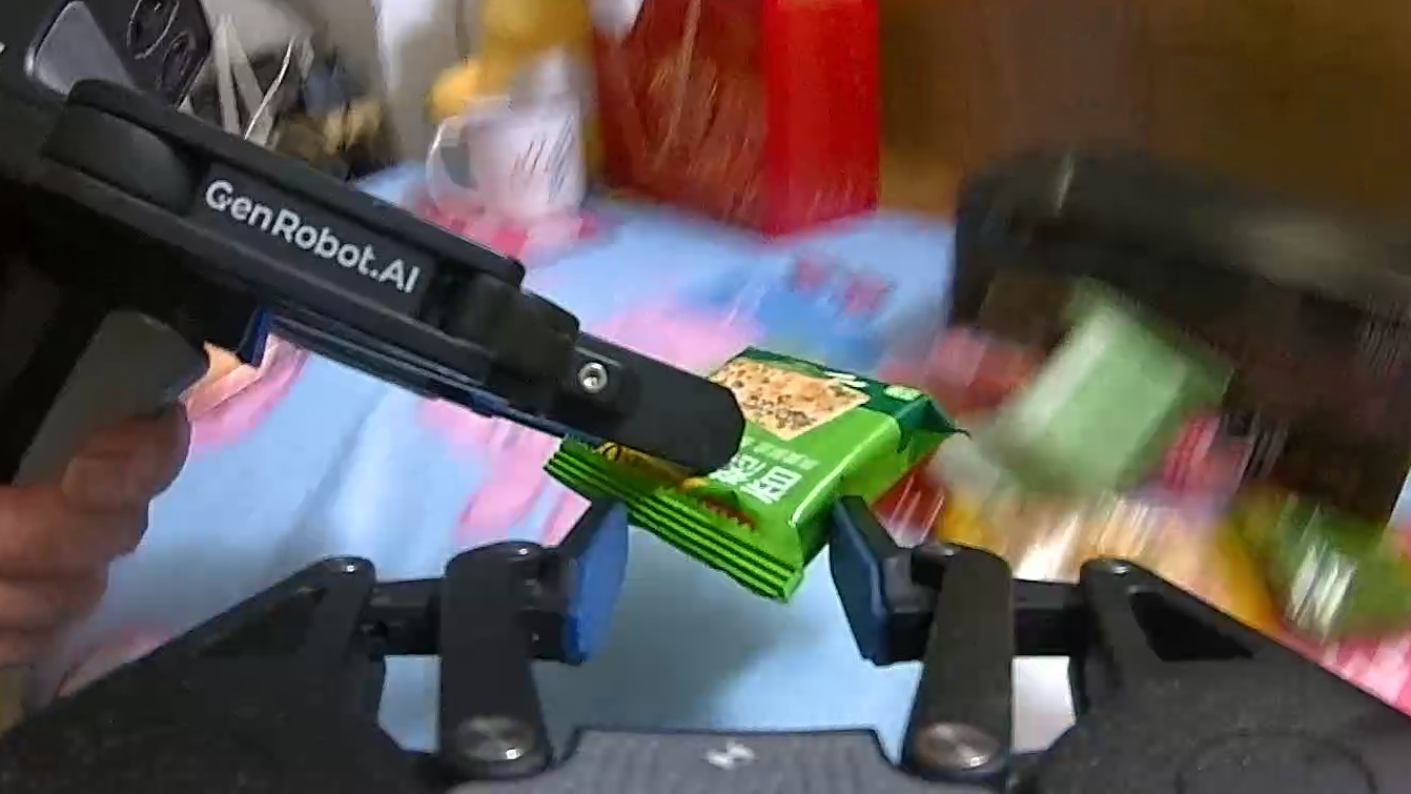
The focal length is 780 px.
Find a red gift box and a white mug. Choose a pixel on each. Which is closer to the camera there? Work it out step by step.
Red gift box: at (740, 92), depth ≈ 45.6 cm
White mug: at (507, 158), depth ≈ 52.3 cm
Depths: 45.6 < 52.3
Answer: red gift box
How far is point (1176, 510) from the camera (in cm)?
22.2
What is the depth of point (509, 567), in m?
0.094
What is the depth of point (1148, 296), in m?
0.243
